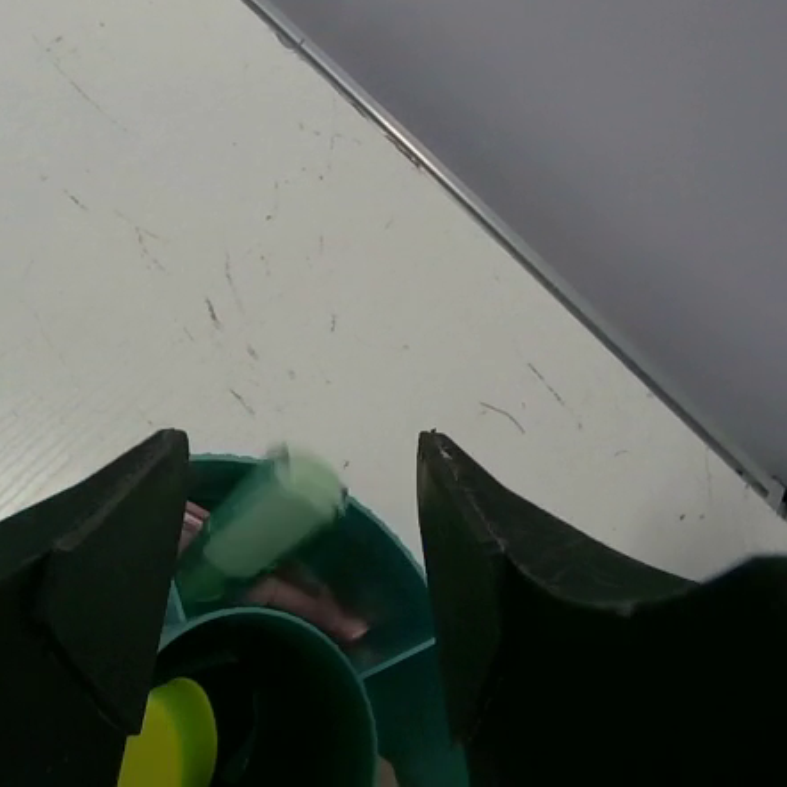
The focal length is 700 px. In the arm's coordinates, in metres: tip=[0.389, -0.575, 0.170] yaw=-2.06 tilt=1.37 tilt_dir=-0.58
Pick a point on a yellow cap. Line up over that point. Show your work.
Yellow cap: at (170, 734)
Going straight down, the gripper lands at: (162, 568)
Error right in the picture ≈ -0.016 m
Error up in the picture ≈ -0.056 m
Picture right, in the arm's axes = (cos(yaw), sin(yaw)) = (cos(-2.06), sin(-2.06)) = (-0.470, -0.883)
Picture up, in the arm's axes = (-sin(yaw), cos(yaw)) = (0.883, -0.470)
Move = error right × picture right + error up × picture up = -0.016 × (-0.470, -0.883) + (-0.056) × (0.883, -0.470) = (-0.042, 0.040) m
Goal = tip + move = (0.389, -0.575) + (-0.042, 0.040) = (0.347, -0.535) m
Length of the move = √((-0.042)² + 0.040²) = 0.058 m
Lined up to begin with (within 0.02 m)? 0.058 ≥ 0.02, so no
